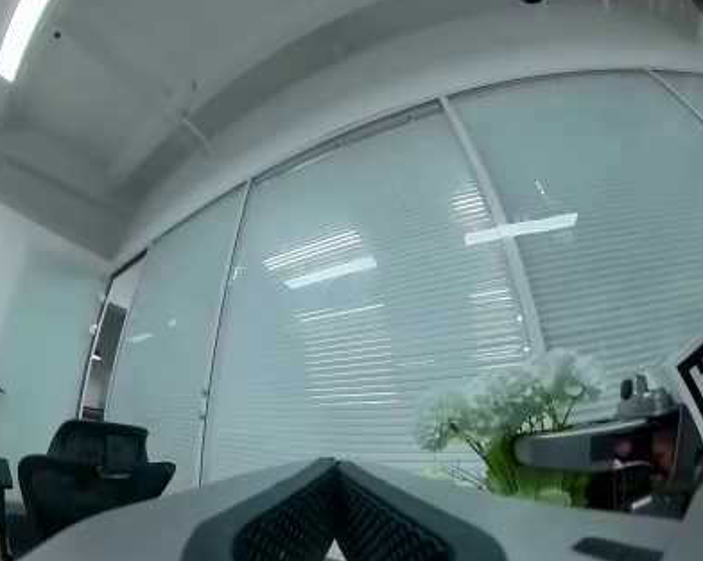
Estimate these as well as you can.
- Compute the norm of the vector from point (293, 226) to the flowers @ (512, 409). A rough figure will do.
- 114 cm
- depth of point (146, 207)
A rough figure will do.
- 254 cm
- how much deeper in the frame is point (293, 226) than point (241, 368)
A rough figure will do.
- 26 cm
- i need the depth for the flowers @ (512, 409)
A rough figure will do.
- 16 cm
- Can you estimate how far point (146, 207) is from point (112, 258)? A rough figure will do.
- 68 cm
